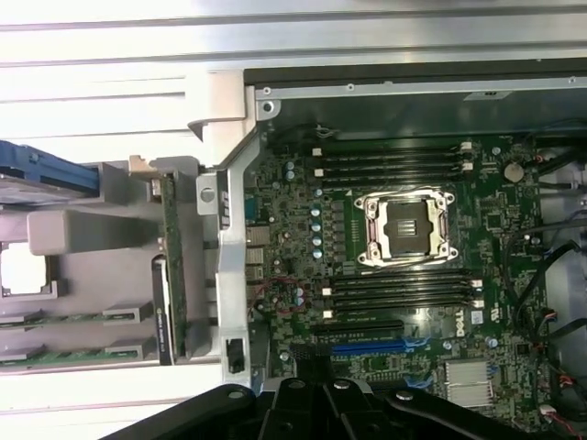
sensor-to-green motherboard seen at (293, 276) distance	36.0 cm
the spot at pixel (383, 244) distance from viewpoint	35.6 cm
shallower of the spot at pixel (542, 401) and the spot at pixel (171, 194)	the spot at pixel (171, 194)
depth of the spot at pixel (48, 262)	35.5 cm
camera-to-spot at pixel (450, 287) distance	36.1 cm
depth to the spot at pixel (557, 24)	38.8 cm
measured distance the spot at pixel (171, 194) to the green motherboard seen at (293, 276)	14.0 cm
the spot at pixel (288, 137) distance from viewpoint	32.5 cm
